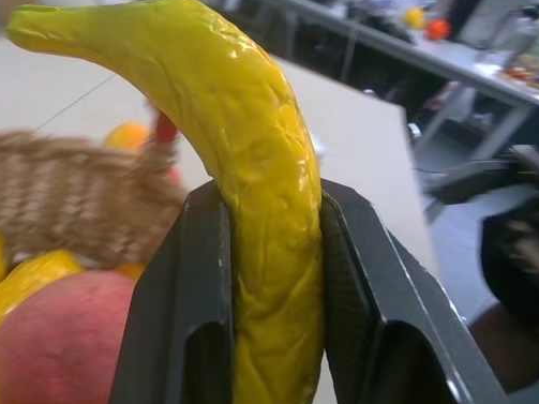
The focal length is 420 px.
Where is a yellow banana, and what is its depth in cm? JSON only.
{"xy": [235, 171], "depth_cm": 8.0}
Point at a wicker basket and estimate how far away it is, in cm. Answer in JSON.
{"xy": [36, 197], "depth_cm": 24.4}
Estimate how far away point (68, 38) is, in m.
0.106
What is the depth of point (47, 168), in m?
0.239
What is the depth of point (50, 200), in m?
0.247
